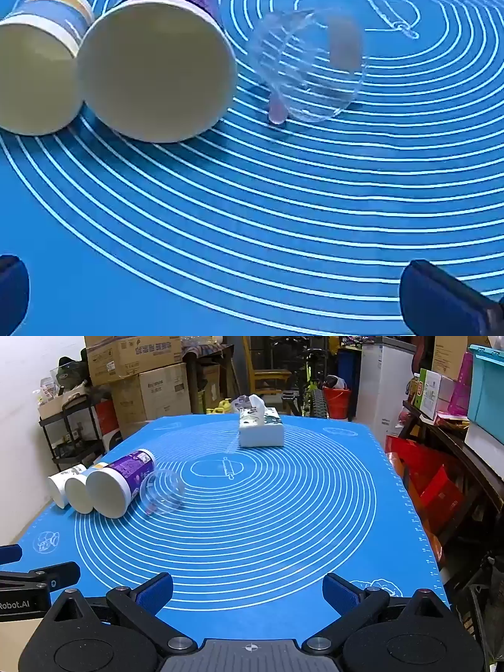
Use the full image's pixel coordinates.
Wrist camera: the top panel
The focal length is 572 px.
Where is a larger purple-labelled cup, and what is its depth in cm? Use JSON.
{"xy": [159, 63], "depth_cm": 28.3}
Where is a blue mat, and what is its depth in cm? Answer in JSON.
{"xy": [293, 239], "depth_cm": 25.7}
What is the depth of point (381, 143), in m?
0.31
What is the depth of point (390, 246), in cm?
25.2
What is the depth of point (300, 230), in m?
0.26
